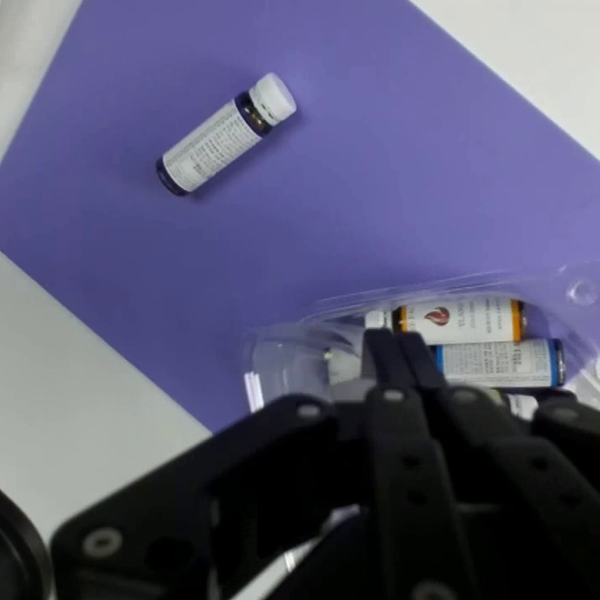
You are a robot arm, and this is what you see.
The single white-capped bottle: how long?
81 mm
the single white-capped bottle, width
24 mm
How far does the single white-capped bottle lie from the point of view of this shot?
310 mm
